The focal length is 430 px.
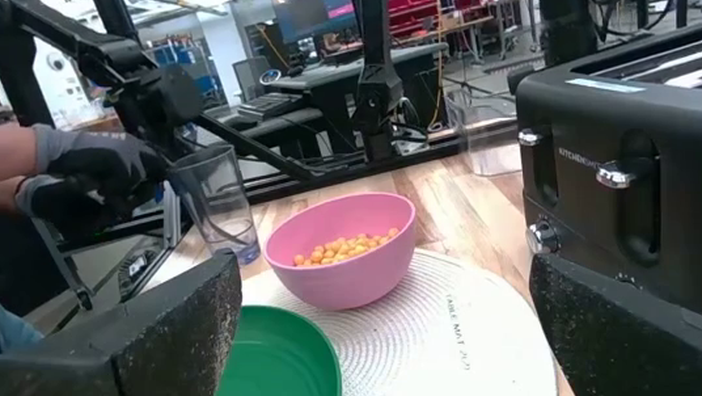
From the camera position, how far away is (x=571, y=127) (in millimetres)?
311

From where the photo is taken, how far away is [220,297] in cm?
9.6

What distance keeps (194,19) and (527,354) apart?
4548mm

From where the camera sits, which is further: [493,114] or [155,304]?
[493,114]

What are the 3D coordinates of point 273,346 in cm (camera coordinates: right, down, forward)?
(-6.5, 12.5, 35.5)

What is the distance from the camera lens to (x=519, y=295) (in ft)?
1.196

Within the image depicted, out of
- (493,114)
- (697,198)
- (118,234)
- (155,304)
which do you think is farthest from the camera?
(118,234)

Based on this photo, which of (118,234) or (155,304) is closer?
(155,304)

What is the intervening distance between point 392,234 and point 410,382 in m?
0.170

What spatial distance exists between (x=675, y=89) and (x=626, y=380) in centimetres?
23.7

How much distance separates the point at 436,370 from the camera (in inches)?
12.29

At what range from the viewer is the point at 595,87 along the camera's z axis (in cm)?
29.9

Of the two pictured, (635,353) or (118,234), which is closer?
(635,353)

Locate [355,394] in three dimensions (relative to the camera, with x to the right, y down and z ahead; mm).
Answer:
(3, 144, 312)

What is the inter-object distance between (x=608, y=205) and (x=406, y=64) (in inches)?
48.62

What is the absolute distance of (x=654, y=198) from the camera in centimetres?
24.7

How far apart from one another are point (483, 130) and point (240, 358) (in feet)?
1.436

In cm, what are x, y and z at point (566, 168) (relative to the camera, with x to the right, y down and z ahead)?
(16.8, -2.3, 33.3)

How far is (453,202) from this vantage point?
0.595 m

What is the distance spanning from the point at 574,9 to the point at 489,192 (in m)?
0.257

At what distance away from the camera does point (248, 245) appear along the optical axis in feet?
1.815

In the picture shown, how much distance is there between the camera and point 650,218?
25.4 cm

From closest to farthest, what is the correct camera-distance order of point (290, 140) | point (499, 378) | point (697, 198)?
point (697, 198) → point (499, 378) → point (290, 140)
